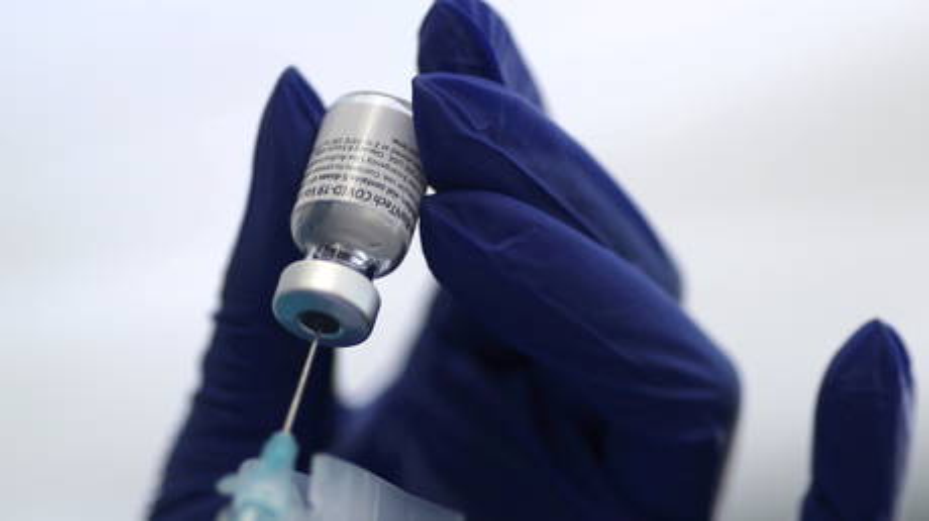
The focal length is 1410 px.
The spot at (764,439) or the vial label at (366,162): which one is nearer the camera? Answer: vial label at (366,162)
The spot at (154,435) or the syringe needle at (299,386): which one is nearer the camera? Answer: syringe needle at (299,386)
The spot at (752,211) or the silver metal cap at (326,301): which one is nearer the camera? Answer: silver metal cap at (326,301)
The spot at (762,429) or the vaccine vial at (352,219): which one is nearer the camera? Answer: vaccine vial at (352,219)
